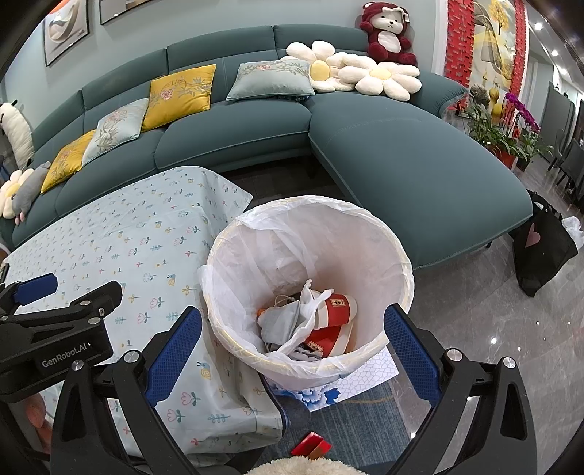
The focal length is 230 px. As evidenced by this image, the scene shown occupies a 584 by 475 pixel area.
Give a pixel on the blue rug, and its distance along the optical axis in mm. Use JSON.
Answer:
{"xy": [365, 431], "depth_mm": 443}

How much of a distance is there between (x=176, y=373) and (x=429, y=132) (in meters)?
0.923

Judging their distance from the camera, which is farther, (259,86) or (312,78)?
(312,78)

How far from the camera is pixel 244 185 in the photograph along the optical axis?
1145mm

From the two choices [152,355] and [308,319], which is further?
[308,319]

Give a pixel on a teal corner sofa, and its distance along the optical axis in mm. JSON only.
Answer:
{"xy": [402, 152], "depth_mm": 550}

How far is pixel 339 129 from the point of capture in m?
0.694

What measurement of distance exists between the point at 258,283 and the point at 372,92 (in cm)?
116.3

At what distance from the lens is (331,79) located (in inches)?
42.94

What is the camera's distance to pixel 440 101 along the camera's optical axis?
0.877 metres

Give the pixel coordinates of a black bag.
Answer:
(539,247)

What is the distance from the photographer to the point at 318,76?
3.529ft

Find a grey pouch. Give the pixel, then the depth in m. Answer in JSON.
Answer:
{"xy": [281, 322], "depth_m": 0.346}

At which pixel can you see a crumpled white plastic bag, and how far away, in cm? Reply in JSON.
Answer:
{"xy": [307, 317], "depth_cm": 32.3}

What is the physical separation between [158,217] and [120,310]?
0.624 ft

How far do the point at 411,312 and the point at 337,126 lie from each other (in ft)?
2.265

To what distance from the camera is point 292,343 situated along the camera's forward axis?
11.97 inches

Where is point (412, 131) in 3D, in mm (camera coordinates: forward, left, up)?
(641, -416, 399)

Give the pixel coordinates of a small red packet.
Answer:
(310, 444)

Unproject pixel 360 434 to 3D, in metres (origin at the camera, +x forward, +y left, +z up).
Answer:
(0.439, -0.184, -0.517)

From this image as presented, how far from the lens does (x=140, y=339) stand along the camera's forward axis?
0.221 meters

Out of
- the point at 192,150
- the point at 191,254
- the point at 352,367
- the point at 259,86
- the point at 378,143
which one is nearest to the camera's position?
the point at 352,367

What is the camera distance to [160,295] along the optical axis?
26.3 centimetres
